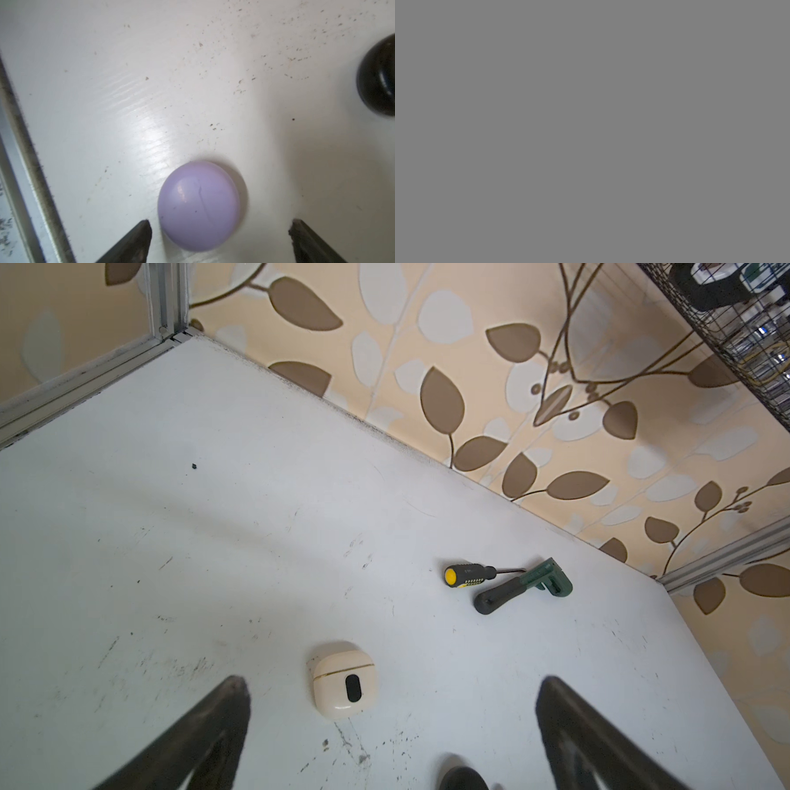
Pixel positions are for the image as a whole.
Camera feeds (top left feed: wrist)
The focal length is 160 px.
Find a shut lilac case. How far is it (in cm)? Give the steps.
Location: (200, 206)
Edges: (158, 215), (239, 197)
Apparent size = √((239 − 158)² + (215 − 197)²) = 83 px
Actual size ≈ 4.7 cm
Depth = focal length × actual size / apparent size = 160 × 4.7 / 83 = 9.1 cm
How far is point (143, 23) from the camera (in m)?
0.115
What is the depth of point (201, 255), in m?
0.108
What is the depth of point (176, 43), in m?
0.114
